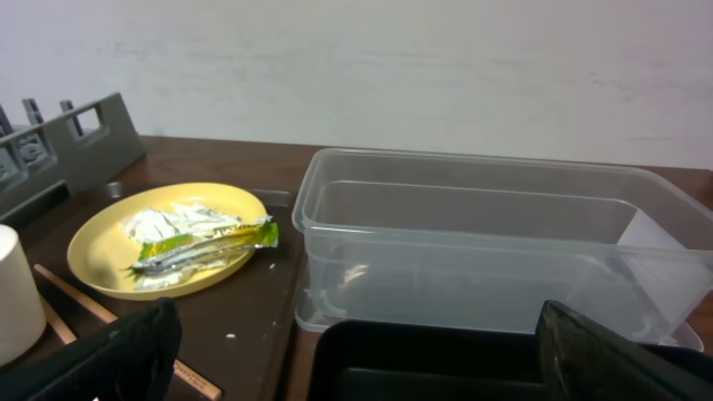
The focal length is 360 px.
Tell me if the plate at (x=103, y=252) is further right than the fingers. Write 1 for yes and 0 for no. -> 0
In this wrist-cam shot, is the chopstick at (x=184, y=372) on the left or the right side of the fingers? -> left
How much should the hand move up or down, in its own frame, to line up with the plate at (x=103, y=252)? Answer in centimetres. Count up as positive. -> -12
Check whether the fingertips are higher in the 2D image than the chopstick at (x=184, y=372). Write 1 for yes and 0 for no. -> 1
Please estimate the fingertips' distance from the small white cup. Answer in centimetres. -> 29
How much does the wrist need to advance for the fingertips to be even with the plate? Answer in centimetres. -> 23
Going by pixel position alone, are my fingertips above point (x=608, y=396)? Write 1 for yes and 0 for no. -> 1
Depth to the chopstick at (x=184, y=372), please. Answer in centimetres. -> 25
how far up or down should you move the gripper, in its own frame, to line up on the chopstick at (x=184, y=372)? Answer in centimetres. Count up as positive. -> -15
